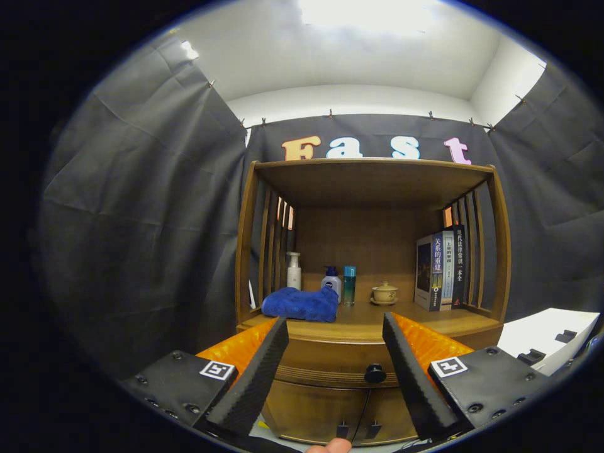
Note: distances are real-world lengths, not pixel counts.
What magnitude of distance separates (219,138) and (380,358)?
1.32 metres

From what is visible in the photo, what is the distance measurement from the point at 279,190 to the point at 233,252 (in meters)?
0.65

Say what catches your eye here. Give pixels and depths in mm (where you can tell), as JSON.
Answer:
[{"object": "white pump bottle", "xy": [294, 272], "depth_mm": 631}, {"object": "drawer", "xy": [331, 365], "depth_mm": 304}, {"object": "small lidded cup", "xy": [384, 293], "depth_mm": 555}, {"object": "wooden cabinet", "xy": [369, 352], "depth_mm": 290}, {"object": "white box", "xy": [548, 336]}, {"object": "folded blue towel", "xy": [299, 304], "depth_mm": 416}]

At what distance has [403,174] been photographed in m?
0.42

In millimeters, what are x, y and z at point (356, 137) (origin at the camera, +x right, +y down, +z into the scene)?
(320, -649, 1132)

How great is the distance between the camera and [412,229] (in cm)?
64.9

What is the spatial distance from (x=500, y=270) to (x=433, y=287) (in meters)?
0.23

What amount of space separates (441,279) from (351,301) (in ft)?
0.95

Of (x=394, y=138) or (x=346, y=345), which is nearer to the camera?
(x=346, y=345)

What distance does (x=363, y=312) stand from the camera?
50.1 centimetres

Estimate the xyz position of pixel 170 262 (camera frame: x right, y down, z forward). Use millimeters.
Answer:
(-554, 161, 695)

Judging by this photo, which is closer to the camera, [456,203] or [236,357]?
[236,357]

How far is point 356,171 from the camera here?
43.6cm

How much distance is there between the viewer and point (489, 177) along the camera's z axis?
12.38 inches

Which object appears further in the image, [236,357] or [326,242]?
[326,242]

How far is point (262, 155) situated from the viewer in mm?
1271

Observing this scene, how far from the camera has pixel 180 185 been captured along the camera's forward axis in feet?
2.55

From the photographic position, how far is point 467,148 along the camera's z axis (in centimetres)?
91.7
